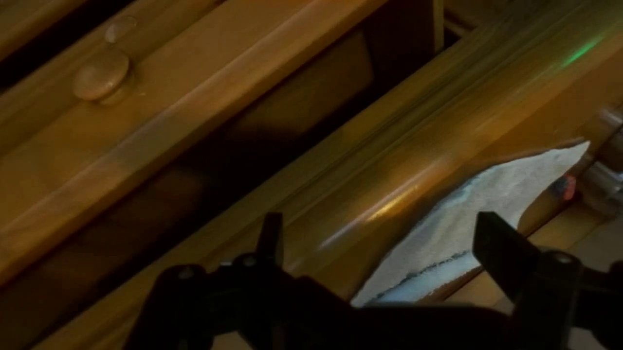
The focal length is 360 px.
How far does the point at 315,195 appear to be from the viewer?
0.224 meters

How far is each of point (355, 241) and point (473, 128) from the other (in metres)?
0.093

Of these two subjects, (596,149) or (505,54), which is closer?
(505,54)

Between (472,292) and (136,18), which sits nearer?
(136,18)

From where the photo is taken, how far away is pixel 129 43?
0.916 feet

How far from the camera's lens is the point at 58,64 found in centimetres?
45.5

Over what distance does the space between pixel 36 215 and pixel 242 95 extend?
0.155m

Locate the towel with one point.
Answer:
[452, 218]

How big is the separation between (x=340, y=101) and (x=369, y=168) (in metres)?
0.281

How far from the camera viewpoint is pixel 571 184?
37.7 centimetres

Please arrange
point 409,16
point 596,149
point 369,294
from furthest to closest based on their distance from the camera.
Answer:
point 596,149 → point 409,16 → point 369,294

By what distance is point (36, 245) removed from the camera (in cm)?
22.6

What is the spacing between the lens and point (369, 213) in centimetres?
20.1

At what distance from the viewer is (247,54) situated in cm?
23.8

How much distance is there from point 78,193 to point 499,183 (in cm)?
27.9

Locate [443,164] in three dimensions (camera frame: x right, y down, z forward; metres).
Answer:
(0.073, -0.007, 0.201)

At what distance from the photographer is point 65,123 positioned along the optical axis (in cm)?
25.9

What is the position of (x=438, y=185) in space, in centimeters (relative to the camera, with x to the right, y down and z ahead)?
(7.2, 0.5, 20.5)
